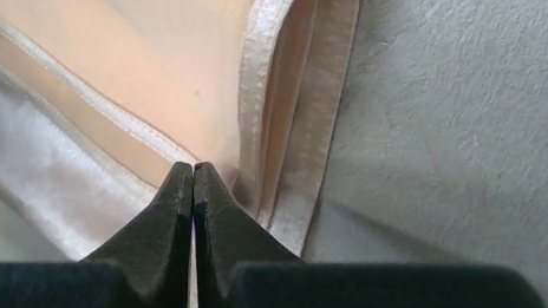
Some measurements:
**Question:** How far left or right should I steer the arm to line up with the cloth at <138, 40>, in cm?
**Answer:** 1.8 cm to the left

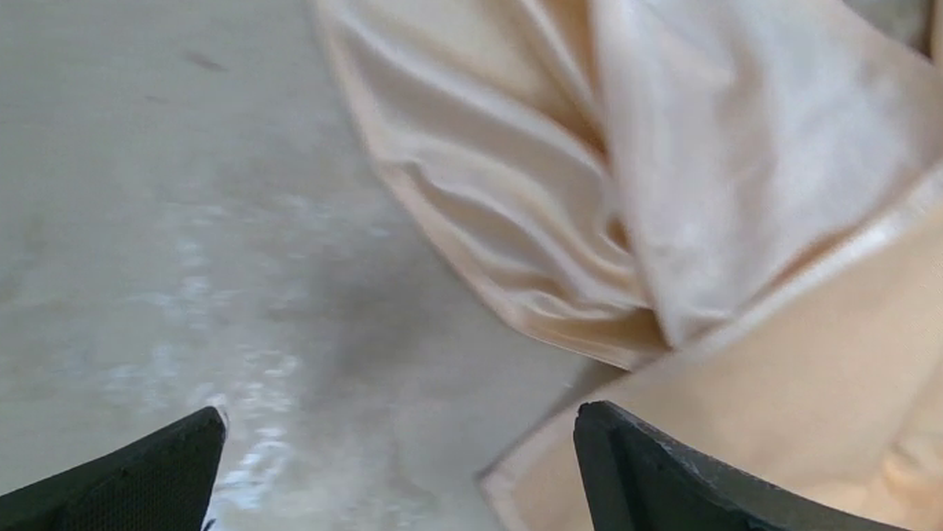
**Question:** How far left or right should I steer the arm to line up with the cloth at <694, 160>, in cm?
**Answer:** 9.5 cm to the right

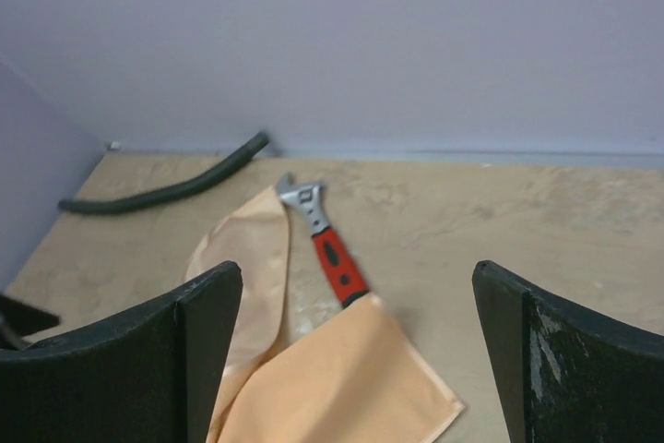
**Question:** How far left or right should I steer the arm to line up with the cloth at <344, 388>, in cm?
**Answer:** 1.4 cm to the left

